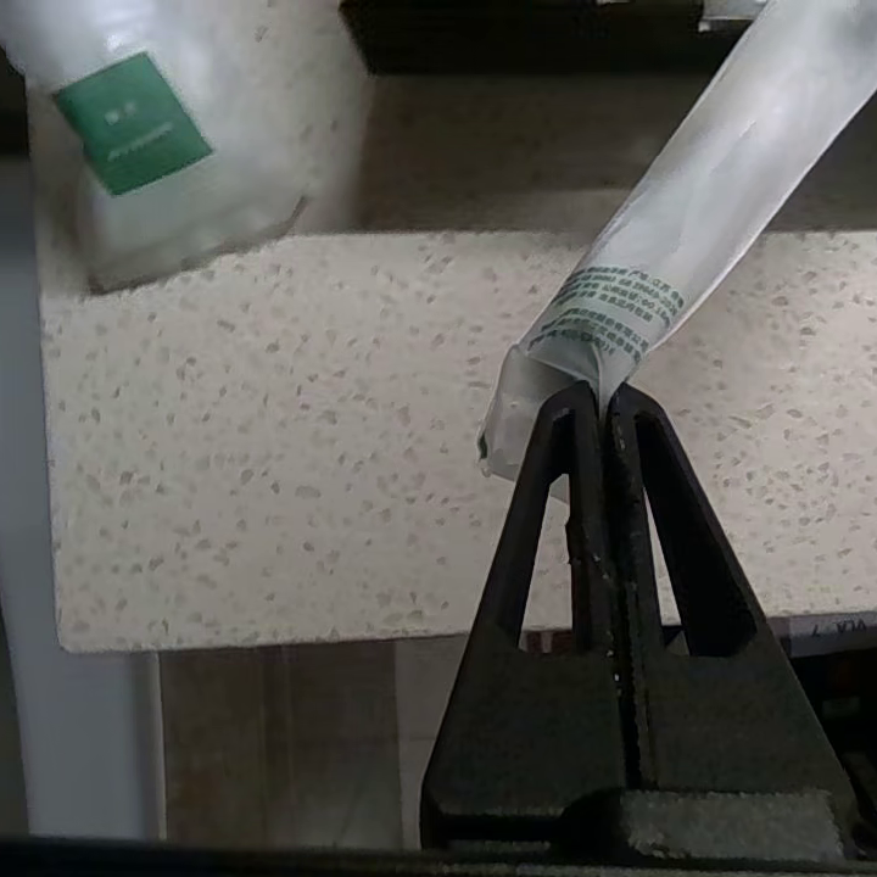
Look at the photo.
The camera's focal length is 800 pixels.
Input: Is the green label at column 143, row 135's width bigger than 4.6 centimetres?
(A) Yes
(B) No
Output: B
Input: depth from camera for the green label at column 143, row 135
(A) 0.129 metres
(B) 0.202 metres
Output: B
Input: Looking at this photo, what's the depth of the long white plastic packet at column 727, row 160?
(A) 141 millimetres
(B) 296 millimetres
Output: A
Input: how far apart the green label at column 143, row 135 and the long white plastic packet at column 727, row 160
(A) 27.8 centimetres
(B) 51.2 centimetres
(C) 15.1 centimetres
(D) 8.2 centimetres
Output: C
